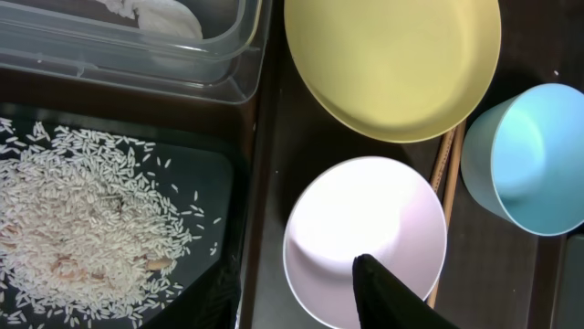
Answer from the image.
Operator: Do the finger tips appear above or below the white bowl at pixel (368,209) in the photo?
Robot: below
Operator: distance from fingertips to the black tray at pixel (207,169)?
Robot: 0.142 metres
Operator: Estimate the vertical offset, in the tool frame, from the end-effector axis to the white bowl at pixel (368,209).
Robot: 0.068 metres down
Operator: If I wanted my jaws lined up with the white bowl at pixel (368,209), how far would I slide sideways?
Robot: 0.061 metres to the right
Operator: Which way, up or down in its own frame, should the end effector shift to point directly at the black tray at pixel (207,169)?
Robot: down
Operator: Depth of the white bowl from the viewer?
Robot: 0.244 metres
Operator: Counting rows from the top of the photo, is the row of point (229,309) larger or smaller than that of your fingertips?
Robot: larger
